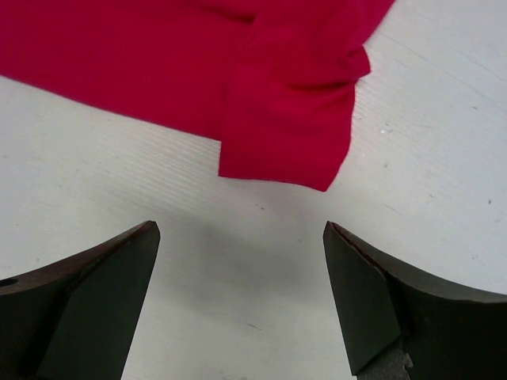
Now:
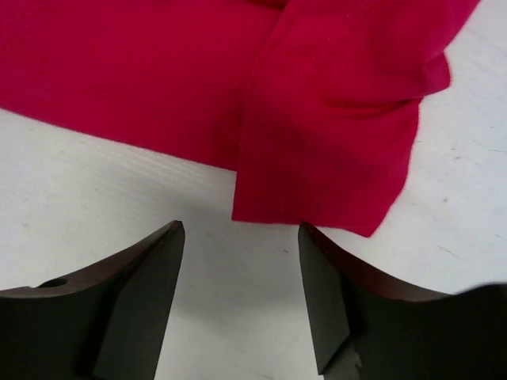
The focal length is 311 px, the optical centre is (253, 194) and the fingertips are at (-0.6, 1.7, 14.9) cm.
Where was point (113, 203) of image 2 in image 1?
[129, 168]
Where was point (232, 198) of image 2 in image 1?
[218, 161]
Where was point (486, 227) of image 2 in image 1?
[421, 189]
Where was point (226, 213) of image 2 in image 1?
[214, 173]
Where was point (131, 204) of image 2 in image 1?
[143, 169]
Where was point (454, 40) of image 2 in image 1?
[370, 40]
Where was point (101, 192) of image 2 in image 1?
[120, 159]
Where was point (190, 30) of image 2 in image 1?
[187, 37]
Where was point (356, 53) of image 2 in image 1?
[302, 50]
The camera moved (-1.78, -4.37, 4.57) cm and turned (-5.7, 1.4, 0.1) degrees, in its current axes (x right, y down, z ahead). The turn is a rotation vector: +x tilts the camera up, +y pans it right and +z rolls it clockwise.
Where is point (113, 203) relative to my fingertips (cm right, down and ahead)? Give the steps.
Match in image 1: (129, 168)
Lens distortion: small
Corrected for the turn = (129, 168) rotated by (5.7, -1.4, -0.1) degrees = (118, 136)
Parallax in y = 136 − 203 = -67 px
Pixels from centre = 136 − 194 = -58 px
Depth = (focal length × move down − pixels from centre × move ahead) ÷ parallax = (311 × (-4.37) − (-58) × 4.57) ÷ (-67) = (-1359.07 − (-265.06)) ÷ (-67) = -1094.01 ÷ (-67) = 16.3 cm
Right of the camera = (x − centre x) × depth ÷ focal length = (113 − 253) × 16.3 ÷ 311 = -7.3 cm
Down from the camera = (y − centre y) × depth ÷ focal length = (203 − 194) × 16.3 ÷ 311 = 0.5 cm
From the fingertips = (right, down, depth) − fingertips = (-7.3, 0.5, 16.3) − (-0.6, 1.7, 14.9) = (-6.7, -1.2, 1.4) cm
Between the fingers? no
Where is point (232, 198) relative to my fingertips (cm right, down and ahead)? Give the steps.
Match in image 1: (218, 161)
Lens distortion: small
Corrected for the turn = (218, 161) rotated by (5.7, -1.4, -0.1) degrees = (210, 129)
Parallax in y = 129 − 198 = -69 px
Pixels from centre = 129 − 194 = -65 px
Depth = (focal length × move down − pixels from centre × move ahead) ÷ parallax = (311 × (-4.37) − (-65) × 4.57) ÷ (-69) = (-1359.07 − (-297.05)) ÷ (-69) = -1062.02 ÷ (-69) = 15.4 cm
Right of the camera = (x − centre x) × depth ÷ focal length = (232 − 253) × 15.4 ÷ 311 = -1.0 cm
Down from the camera = (y − centre y) × depth ÷ focal length = (198 − 194) × 15.4 ÷ 311 = 0.2 cm
From the fingertips = (right, down, depth) − fingertips = (-1.0, 0.2, 15.4) − (-0.6, 1.7, 14.9) = (-0.4, -1.5, 0.5) cm
Between the fingers? maybe
